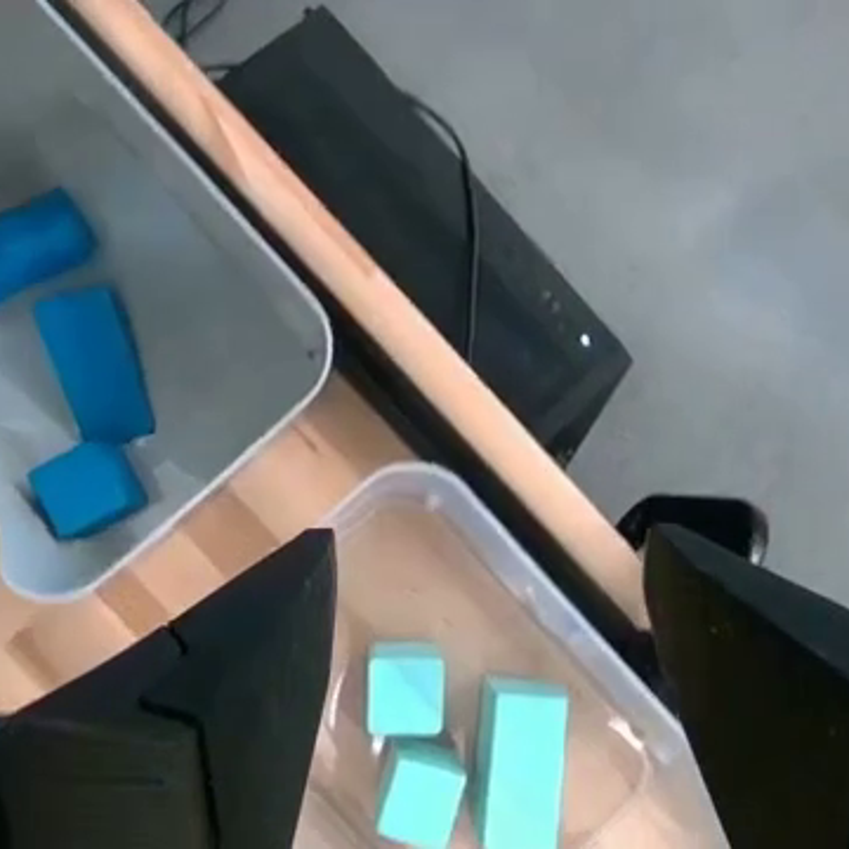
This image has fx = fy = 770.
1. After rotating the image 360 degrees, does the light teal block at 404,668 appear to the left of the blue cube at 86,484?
No.
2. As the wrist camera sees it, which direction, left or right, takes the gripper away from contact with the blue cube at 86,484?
Right.
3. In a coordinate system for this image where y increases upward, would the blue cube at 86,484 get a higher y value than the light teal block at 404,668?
Yes.
